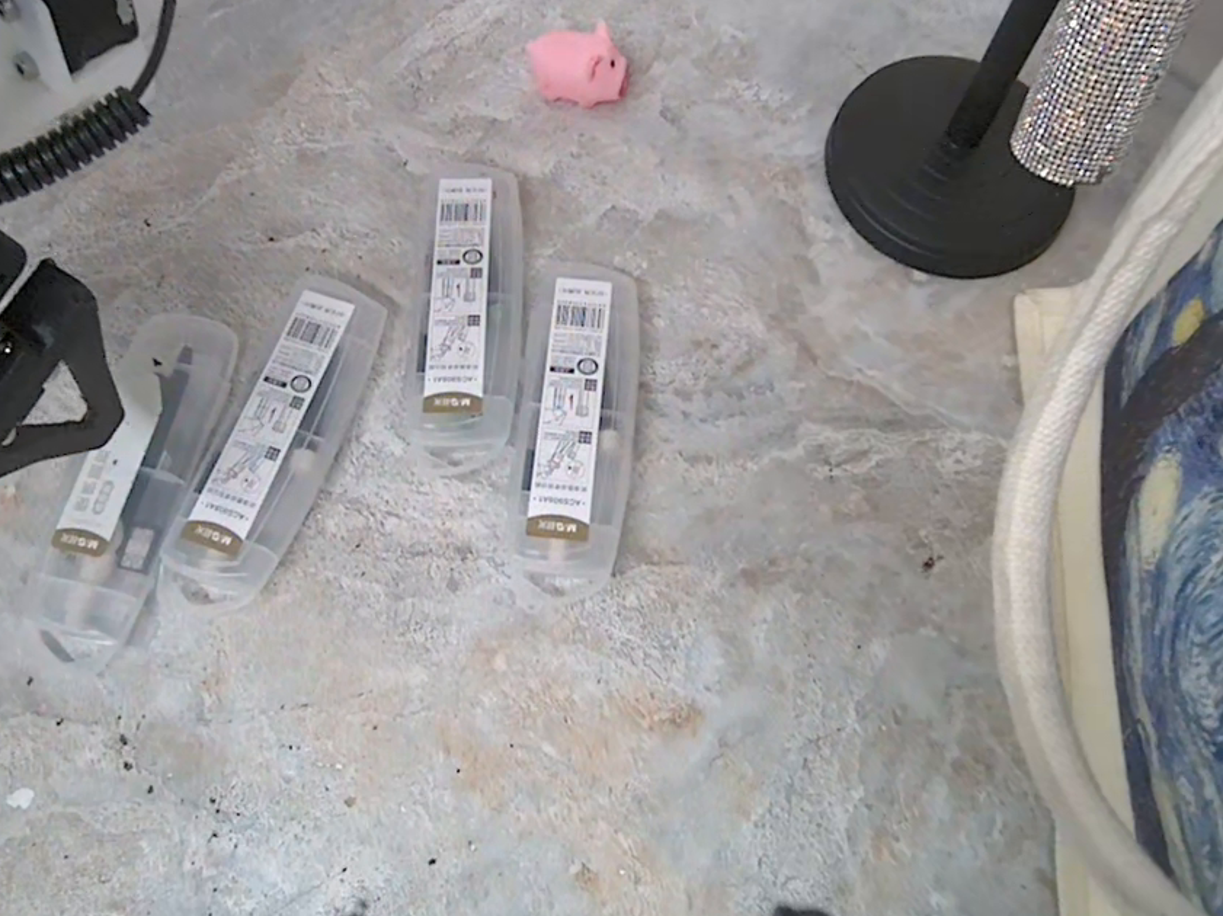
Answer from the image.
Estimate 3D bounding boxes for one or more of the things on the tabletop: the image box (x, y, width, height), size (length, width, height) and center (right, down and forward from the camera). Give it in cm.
- clear plastic case: [509, 262, 131, 336]; [14.6, 4.9, 1.6]; [-1.5, -2.1, 41.1] cm
- clear plastic case: [406, 166, 118, 307]; [13.1, 4.7, 1.7]; [-6.5, -6.3, 42.7] cm
- pink toy figurine: [528, 23, 100, 83]; [4.4, 2.4, 2.6]; [-1.4, -17.9, 47.7] cm

